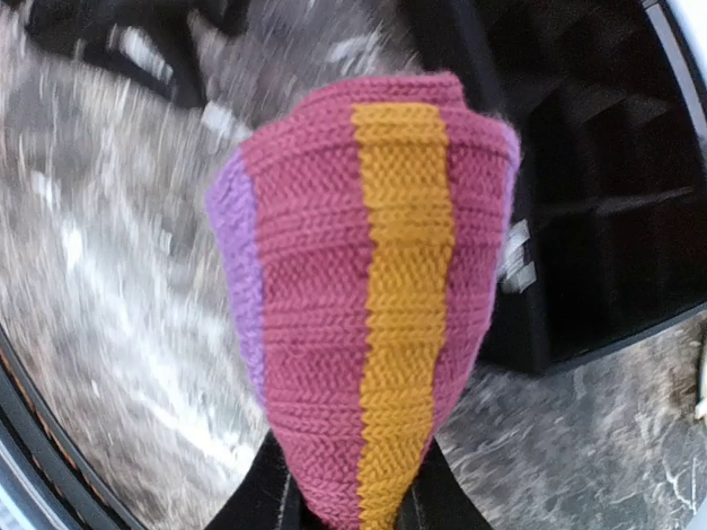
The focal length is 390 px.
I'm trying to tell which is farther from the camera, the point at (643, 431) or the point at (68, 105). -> point at (643, 431)
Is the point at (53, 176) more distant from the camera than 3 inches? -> yes
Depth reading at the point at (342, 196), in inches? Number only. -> 1.8
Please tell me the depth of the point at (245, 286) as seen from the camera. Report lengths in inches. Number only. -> 2.1
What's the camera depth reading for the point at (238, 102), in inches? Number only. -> 9.0
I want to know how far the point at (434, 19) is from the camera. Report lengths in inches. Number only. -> 8.5
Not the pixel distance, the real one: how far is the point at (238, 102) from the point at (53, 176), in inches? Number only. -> 5.4
